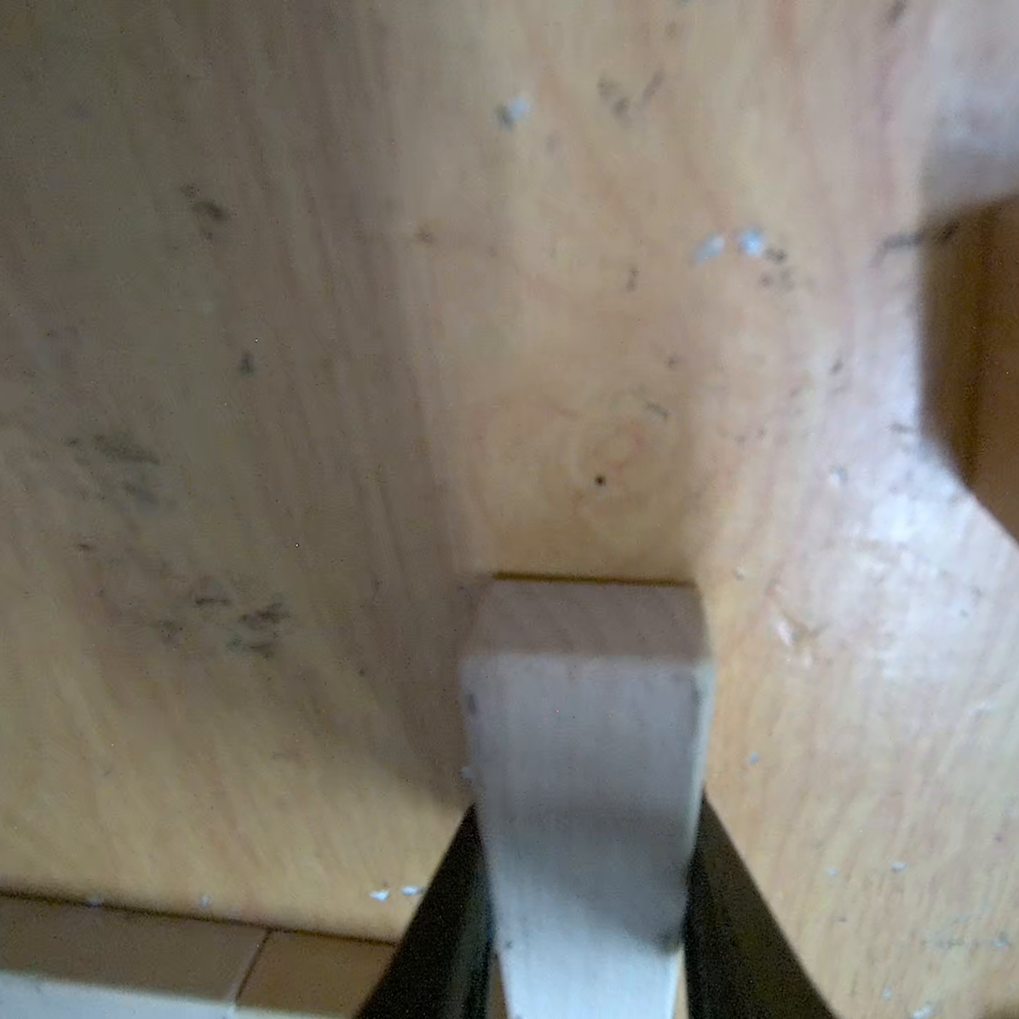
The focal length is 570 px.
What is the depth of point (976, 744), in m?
0.077
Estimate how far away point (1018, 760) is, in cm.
7.8
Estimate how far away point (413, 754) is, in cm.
9.1
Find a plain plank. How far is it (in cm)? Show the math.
Position in the image: (586, 752)
Opposite edges: (474, 801), (700, 801)
Span in the image = 700 - 474 = 226 px
True span ≈ 2.8 cm
Depth = focal length · true span / span in the image = 570 · 2.8 / 226 = 7.1 cm
